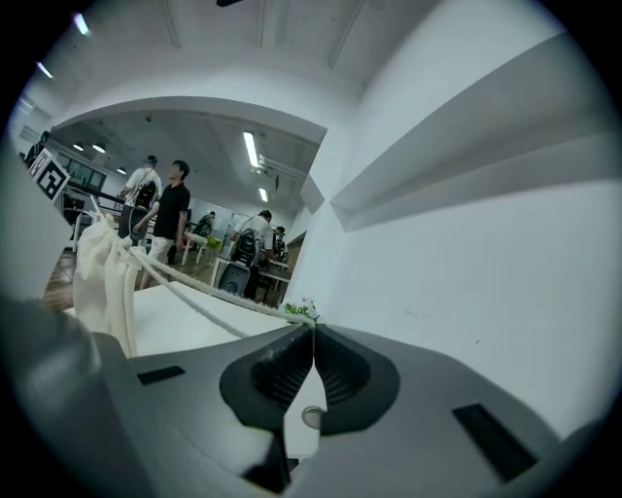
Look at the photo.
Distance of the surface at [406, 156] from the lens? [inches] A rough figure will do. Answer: The depth is 14 in.
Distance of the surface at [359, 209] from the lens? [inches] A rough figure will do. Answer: The depth is 34 in.
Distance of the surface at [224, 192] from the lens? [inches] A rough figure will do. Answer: The depth is 217 in.
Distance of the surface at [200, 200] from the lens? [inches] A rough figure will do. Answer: The depth is 207 in.
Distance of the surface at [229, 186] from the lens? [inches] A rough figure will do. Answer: The depth is 220 in.
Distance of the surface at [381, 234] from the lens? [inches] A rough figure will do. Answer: The depth is 23 in.
